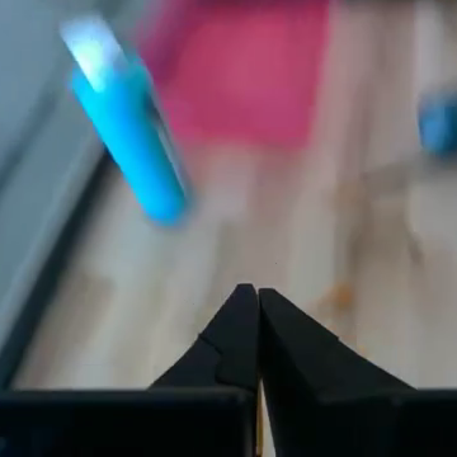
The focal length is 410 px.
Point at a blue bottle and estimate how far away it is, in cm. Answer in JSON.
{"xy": [130, 121], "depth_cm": 26.8}
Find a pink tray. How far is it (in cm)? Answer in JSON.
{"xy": [240, 70], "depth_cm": 44.8}
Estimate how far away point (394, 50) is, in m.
0.422
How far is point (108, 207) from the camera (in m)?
0.385
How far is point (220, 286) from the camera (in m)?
0.323
